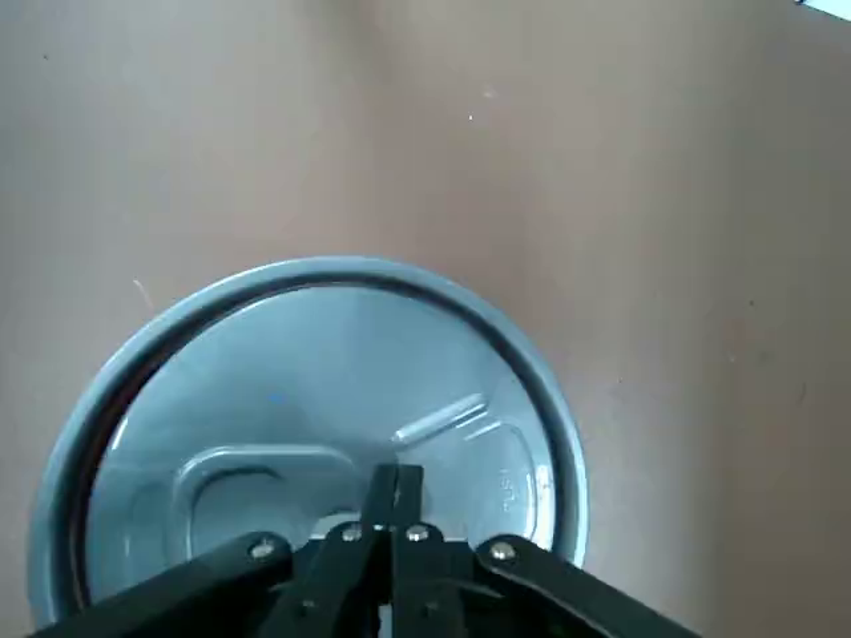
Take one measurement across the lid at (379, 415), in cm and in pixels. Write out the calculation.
Physical span ≈ 15.1 cm
Endpoints: (59, 441), (562, 401)
Apparent span = √((562 − 59)² + (441 − 401)²) = 505 px
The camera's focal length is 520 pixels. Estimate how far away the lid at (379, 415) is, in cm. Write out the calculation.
Distance = focal length × physical span ÷ apparent span = 520 × 15.1 ÷ 505 = 15.5 cm
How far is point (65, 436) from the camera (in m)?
0.139
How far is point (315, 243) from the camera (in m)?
0.366
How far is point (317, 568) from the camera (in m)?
0.096
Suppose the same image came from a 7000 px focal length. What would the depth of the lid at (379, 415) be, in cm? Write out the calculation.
Distance = focal length × physical span ÷ apparent span = 7000 × 15.1 ÷ 505 = 209.3 cm
